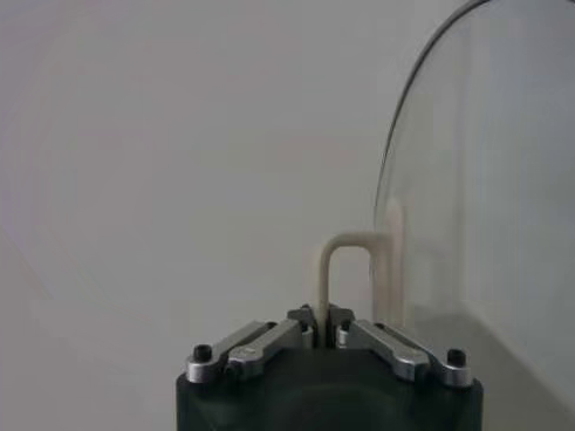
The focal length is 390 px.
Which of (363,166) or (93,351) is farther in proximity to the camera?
(93,351)

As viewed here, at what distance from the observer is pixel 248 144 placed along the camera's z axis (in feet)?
1.832

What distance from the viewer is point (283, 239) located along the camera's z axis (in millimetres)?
573

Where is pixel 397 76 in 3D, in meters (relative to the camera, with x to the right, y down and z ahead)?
(0.151, -0.190, 0.523)

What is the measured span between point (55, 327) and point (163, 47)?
449 millimetres

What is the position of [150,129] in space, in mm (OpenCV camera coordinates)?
(-199, -125, 568)

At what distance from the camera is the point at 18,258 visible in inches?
23.42

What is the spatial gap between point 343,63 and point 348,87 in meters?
0.032

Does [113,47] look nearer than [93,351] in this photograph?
Yes

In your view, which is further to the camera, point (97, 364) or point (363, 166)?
point (97, 364)

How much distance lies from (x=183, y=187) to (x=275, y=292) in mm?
206

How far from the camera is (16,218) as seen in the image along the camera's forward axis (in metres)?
0.589

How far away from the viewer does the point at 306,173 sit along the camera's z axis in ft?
1.826

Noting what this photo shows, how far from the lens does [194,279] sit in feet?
1.921

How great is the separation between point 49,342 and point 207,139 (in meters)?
0.397

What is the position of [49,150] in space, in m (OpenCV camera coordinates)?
(-0.349, -0.095, 0.577)

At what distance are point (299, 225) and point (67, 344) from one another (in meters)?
0.403

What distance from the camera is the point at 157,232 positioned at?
581 mm

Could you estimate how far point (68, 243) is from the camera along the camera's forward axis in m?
0.588

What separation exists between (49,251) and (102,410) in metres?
0.262

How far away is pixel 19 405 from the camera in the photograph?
2.028ft
